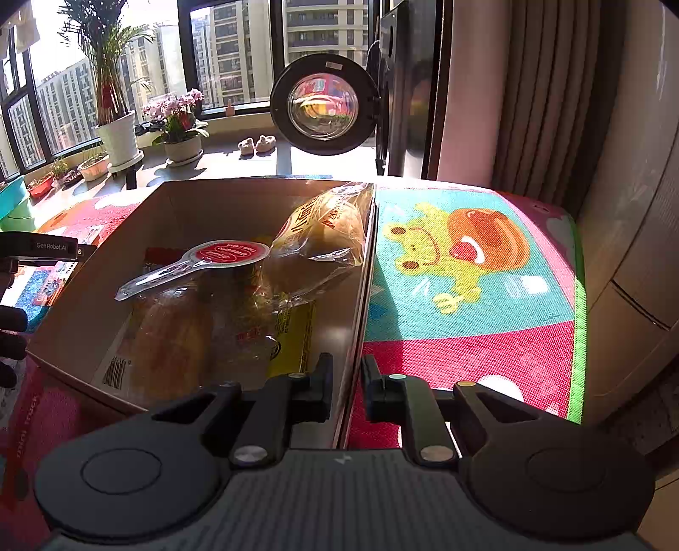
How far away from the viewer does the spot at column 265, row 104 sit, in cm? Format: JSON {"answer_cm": 196.6}
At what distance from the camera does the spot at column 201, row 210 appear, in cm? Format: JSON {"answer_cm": 23.1}
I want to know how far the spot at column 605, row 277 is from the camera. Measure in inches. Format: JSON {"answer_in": 14.5}
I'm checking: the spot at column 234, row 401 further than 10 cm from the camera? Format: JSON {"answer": false}
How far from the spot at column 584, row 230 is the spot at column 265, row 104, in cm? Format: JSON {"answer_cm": 218.5}
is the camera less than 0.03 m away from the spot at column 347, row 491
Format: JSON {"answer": false}
